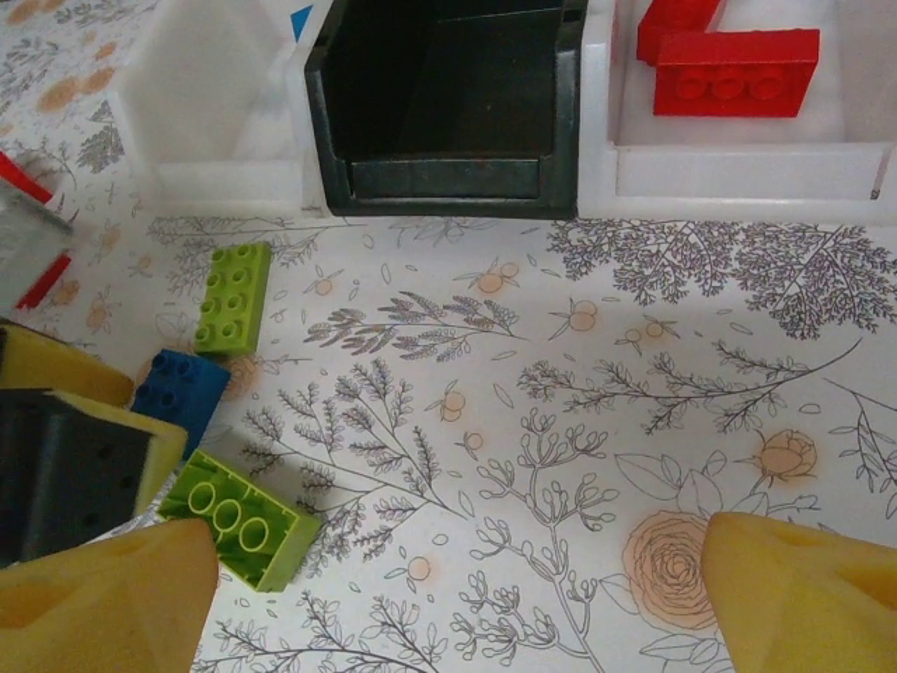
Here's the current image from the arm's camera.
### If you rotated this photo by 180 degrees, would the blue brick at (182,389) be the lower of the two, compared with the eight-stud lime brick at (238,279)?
No

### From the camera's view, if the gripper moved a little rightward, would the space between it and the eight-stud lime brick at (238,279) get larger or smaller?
Larger

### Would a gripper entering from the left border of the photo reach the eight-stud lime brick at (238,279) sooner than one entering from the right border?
Yes

